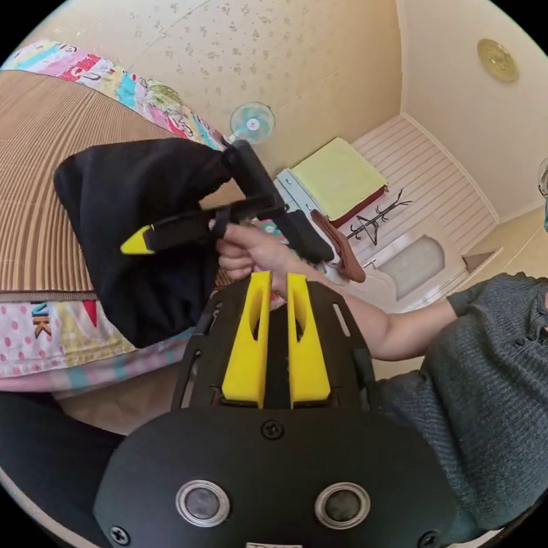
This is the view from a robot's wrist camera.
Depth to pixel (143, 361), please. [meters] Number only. 0.298
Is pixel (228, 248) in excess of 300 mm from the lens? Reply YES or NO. NO
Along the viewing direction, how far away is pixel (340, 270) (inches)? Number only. 40.5
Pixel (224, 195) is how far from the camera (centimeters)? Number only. 85.1
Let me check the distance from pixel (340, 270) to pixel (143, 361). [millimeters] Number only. 972
